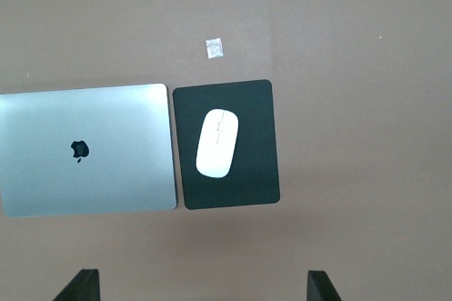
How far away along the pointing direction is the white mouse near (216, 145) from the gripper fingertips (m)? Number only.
0.417

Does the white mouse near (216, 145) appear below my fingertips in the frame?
no

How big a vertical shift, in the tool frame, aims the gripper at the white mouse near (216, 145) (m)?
up: 0.026

